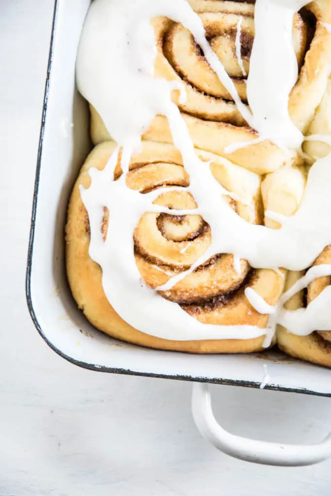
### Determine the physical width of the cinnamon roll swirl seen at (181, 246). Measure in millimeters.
Something like 95 mm.

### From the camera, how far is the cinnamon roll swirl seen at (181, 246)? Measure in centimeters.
Close to 34.6 cm.

